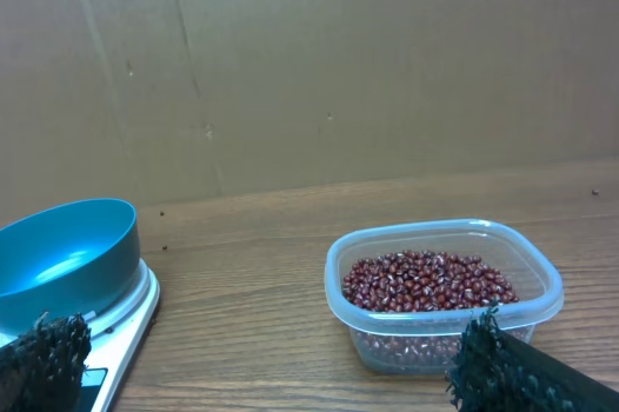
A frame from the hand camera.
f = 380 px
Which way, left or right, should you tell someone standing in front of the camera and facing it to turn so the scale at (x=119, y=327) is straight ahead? right
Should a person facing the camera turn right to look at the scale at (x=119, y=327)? yes
